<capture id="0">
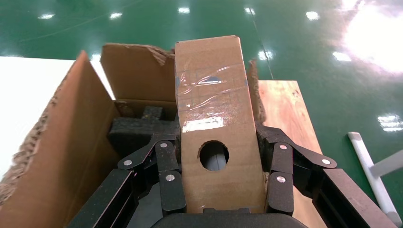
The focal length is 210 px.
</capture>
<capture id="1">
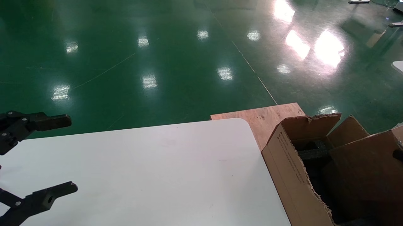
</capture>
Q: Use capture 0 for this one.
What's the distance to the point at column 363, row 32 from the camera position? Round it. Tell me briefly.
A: The point at column 363, row 32 sits about 6 ft away.
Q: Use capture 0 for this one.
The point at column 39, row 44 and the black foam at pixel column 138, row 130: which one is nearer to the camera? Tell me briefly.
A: Looks like the black foam at pixel column 138, row 130.
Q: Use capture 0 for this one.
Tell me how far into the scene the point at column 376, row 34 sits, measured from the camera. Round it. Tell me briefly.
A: It's 6 ft away.
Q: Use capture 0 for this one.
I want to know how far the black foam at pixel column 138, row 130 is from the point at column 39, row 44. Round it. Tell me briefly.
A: Just about 6 ft.
